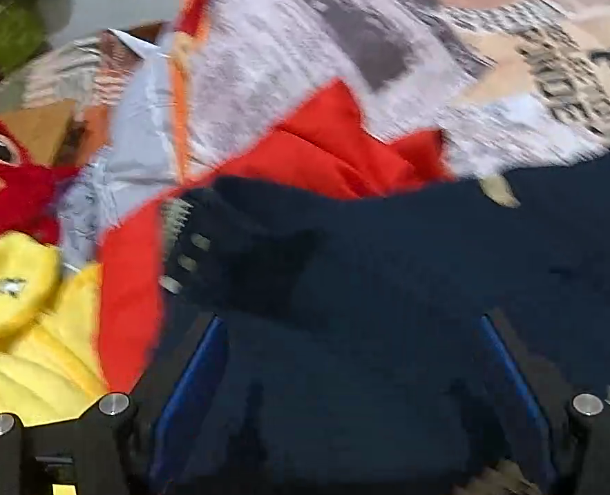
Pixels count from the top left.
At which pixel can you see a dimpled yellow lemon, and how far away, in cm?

This image doesn't seem to have a dimpled yellow lemon in it.

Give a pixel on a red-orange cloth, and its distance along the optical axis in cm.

(323, 159), 25.4 centimetres

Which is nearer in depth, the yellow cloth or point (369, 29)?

The yellow cloth, it seems.

